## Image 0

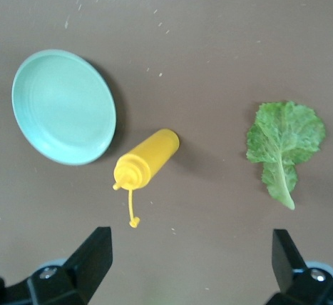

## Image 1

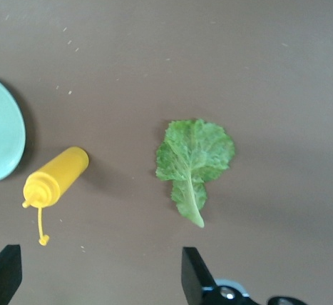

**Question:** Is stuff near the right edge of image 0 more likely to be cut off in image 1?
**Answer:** no

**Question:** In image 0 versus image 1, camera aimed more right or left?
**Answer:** left

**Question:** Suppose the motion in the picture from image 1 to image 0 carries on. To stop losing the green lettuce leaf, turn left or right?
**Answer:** right

